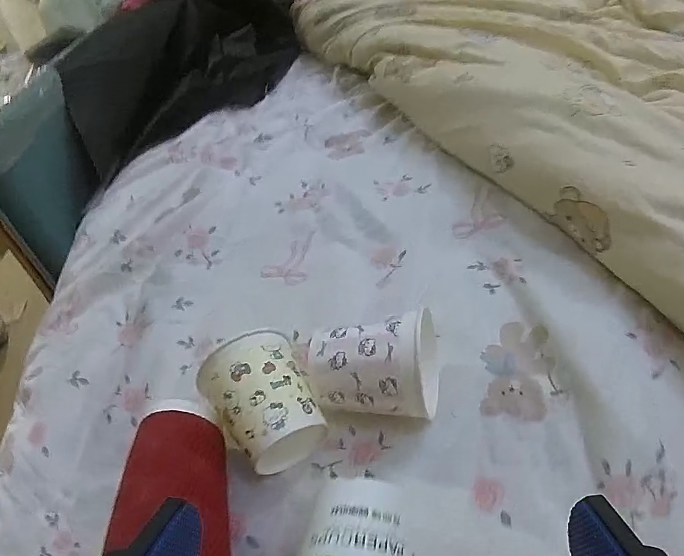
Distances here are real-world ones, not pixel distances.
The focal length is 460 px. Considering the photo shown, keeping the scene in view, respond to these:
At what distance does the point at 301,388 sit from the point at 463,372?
113 mm

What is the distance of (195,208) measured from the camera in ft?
1.584

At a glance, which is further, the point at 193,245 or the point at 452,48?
the point at 452,48

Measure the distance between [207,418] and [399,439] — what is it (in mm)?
125

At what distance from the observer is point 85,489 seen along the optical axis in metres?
0.293

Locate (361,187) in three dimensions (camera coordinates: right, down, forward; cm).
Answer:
(1.8, -9.1, 45.6)

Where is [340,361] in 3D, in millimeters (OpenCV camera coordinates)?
(-1, 49, 269)

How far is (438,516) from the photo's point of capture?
239 mm

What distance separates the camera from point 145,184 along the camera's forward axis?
0.537 m

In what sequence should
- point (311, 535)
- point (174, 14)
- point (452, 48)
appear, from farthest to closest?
1. point (174, 14)
2. point (452, 48)
3. point (311, 535)

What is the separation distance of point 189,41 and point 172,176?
0.410 m

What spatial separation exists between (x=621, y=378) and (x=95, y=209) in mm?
576

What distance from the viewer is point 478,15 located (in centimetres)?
53.7

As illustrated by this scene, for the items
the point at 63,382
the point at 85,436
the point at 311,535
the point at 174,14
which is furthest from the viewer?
the point at 174,14

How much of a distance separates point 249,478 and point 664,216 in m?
0.339

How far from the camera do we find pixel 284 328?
36.0cm

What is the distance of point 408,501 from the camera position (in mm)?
249

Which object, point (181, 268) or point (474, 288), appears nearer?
point (474, 288)

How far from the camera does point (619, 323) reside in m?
0.280

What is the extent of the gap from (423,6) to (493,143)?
341mm

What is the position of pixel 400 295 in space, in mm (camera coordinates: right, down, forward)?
(46, 14, 360)

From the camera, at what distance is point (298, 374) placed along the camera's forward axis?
27.6cm

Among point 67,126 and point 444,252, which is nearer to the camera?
point 444,252
